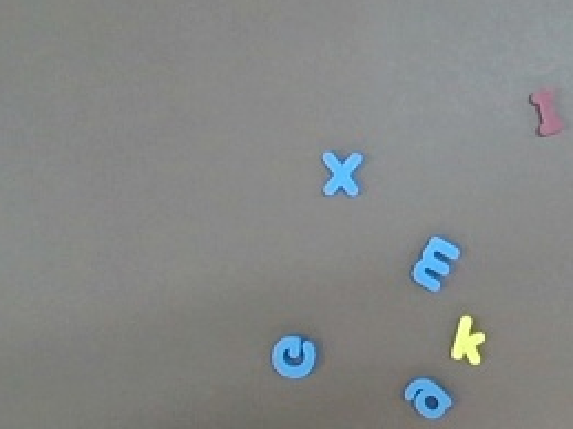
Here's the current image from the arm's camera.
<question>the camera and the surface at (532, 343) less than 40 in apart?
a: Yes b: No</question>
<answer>a</answer>
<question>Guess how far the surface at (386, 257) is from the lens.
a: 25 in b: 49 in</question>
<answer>a</answer>
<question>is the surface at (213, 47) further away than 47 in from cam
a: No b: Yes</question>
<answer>a</answer>
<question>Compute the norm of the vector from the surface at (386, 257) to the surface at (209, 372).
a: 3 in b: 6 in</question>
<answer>b</answer>
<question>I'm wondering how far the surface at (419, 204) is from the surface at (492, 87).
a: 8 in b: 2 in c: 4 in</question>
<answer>c</answer>
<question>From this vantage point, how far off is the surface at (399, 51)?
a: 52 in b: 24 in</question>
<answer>b</answer>
